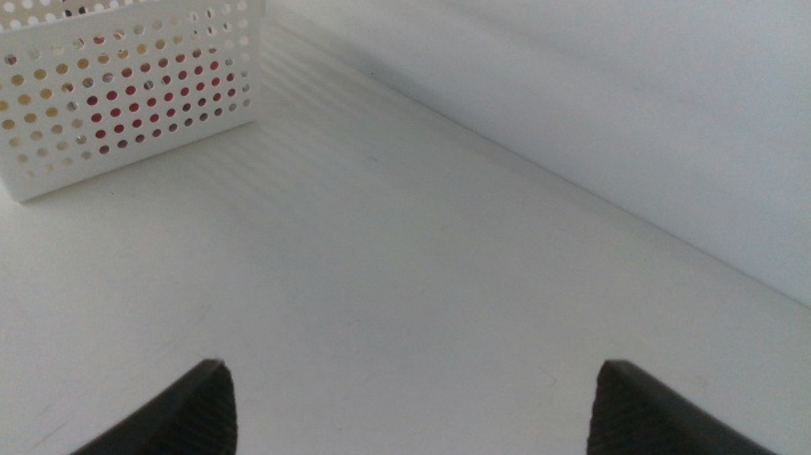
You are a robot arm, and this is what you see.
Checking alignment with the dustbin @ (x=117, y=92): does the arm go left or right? left
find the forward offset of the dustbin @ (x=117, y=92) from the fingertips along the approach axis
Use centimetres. 39.0 centimetres
